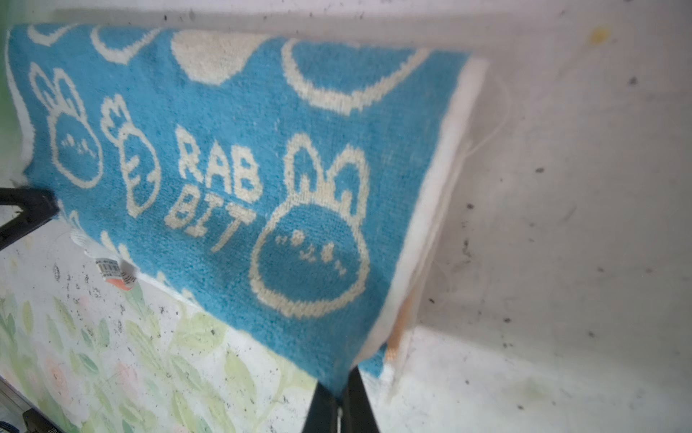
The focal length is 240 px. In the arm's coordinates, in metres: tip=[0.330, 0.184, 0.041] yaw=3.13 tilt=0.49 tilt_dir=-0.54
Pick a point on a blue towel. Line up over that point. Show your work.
Blue towel: at (258, 160)
Where the gripper would land: (360, 325)
Error right in the image: about -0.038 m
Error up in the image: about 0.074 m
Image right, in the arm's axes = (cos(yaw), sin(yaw)) = (cos(3.13), sin(3.13)) = (-1.000, 0.012)
Image up, in the arm's axes = (-sin(yaw), cos(yaw)) = (-0.012, -1.000)
Move = error right * image right + error up * image up = -0.038 * (-1.000, 0.012) + 0.074 * (-0.012, -1.000) = (0.037, -0.074) m
Target = tip + move = (0.330, 0.184) + (0.037, -0.074) = (0.367, 0.110) m
Distance to move = sqrt(0.037^2 + (-0.074)^2) = 0.083 m
Already lined up (within 0.02 m)? 0.083 >= 0.02, so no
